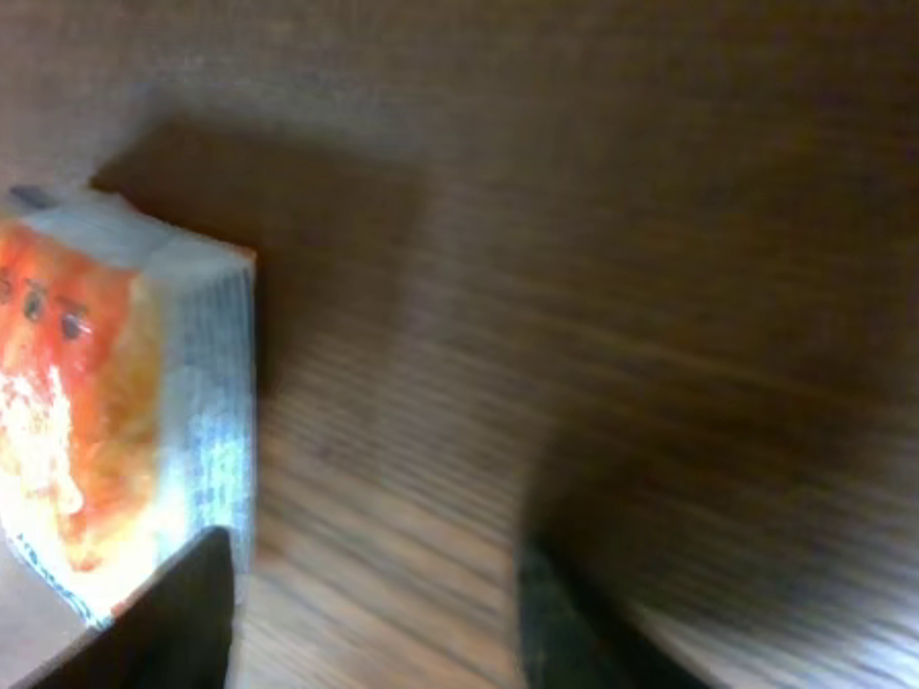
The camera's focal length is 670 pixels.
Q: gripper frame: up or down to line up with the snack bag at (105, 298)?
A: up
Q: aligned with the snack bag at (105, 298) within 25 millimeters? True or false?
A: false
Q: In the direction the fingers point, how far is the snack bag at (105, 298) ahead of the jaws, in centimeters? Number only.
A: 1.5
